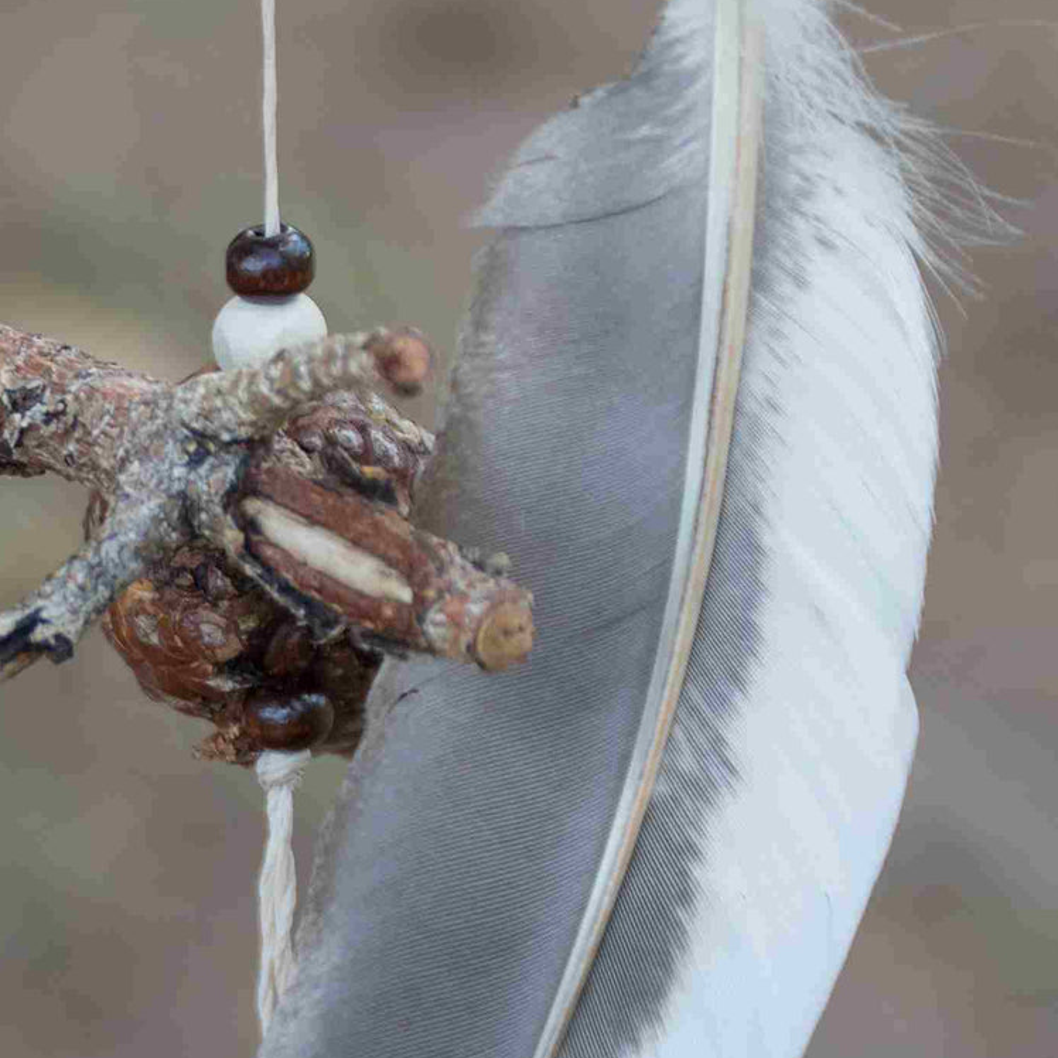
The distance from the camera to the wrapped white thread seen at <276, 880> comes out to 30 centimeters.
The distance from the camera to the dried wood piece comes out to 28 centimeters.
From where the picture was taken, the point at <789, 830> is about 27 centimeters away.
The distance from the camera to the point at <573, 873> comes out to 27 centimeters.
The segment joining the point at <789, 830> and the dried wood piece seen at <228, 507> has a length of 5 centimeters.
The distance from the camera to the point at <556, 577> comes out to 28 centimeters.
